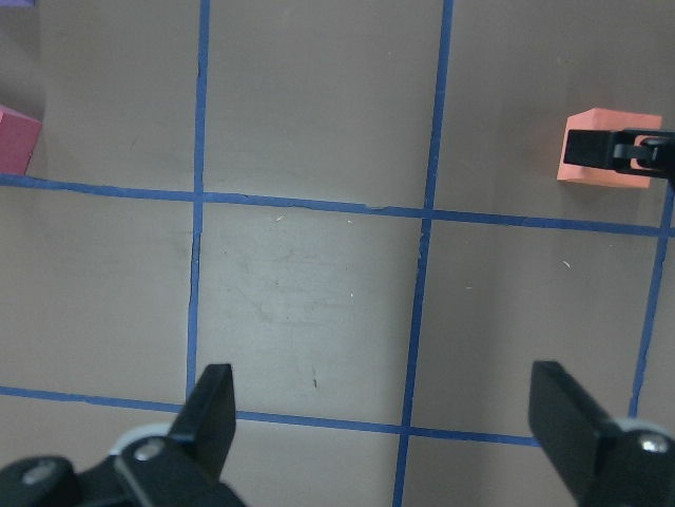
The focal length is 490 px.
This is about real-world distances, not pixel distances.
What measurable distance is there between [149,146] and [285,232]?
166mm

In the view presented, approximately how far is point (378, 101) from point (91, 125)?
297mm

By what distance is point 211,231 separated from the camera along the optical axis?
0.519m

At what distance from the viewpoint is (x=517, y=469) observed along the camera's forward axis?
0.541 meters

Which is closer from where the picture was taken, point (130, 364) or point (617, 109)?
point (617, 109)

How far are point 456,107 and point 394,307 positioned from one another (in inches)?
8.40

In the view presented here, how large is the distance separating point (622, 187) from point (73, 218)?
0.567 meters

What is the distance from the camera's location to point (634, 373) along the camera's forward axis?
521 millimetres

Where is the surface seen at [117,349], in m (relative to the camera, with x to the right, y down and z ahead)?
(-0.251, 0.107, 0.542)

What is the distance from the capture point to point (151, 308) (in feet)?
1.751

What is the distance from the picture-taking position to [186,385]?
1.785ft

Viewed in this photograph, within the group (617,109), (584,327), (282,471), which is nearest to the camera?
(617,109)

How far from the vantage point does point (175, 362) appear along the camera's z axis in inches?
21.30

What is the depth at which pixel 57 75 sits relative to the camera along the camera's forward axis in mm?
504

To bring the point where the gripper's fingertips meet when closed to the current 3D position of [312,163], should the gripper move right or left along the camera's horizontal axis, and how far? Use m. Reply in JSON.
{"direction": "left", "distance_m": 0.045}

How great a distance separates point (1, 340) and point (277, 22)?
1.500 feet

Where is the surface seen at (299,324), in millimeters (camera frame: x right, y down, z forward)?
(-50, 78, 529)

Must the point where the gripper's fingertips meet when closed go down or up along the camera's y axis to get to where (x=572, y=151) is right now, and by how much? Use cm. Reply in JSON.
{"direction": "up", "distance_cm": 12.5}

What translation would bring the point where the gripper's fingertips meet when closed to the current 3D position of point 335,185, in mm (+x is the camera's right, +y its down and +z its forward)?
(-22, -107, 348)

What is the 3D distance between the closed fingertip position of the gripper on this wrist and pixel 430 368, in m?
0.388

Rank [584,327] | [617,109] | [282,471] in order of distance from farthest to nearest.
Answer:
1. [282,471]
2. [584,327]
3. [617,109]

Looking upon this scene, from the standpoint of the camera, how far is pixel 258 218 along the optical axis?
1.689 ft

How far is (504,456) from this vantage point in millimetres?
540

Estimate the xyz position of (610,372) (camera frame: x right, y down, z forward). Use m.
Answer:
(0.280, 0.127, 0.522)

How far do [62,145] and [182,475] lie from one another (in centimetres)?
52.3

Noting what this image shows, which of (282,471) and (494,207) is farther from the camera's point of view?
(282,471)

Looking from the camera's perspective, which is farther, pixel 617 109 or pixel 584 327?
pixel 584 327
